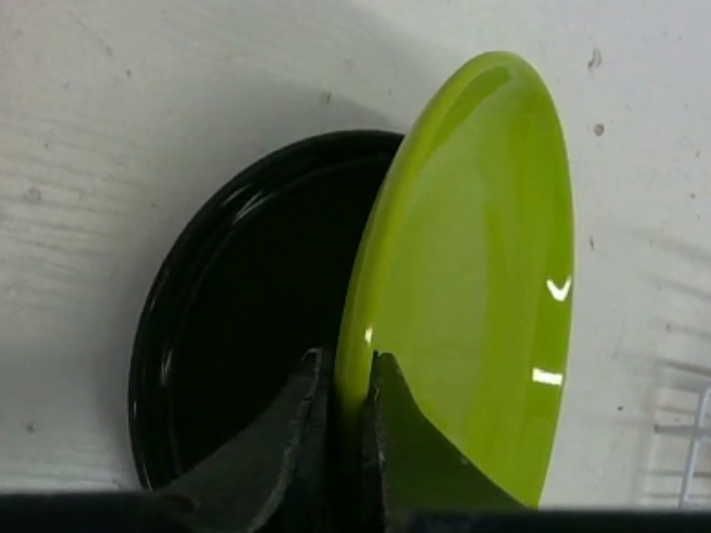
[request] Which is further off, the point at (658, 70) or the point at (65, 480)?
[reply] point at (658, 70)
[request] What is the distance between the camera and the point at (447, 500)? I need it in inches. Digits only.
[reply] 3.0
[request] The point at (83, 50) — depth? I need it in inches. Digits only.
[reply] 7.4
